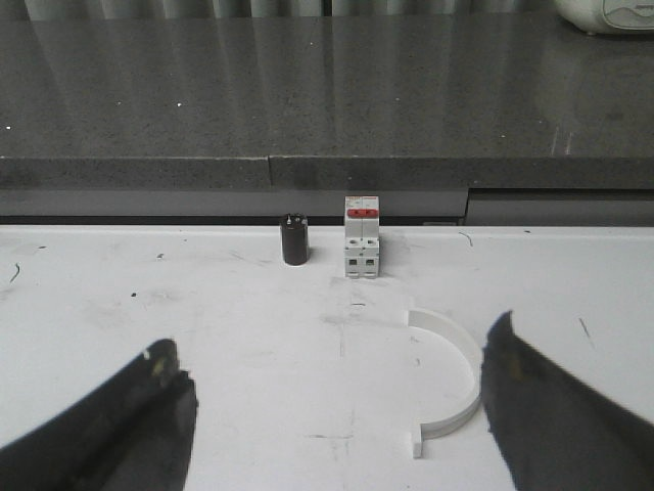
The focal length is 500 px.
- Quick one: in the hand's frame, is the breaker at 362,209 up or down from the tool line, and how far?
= down 0.085 metres
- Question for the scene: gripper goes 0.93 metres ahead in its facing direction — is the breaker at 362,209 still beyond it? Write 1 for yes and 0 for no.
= 0
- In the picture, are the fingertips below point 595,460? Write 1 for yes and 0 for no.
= 0
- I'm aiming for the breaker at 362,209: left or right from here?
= right
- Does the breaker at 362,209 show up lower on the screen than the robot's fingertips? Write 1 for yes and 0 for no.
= 0
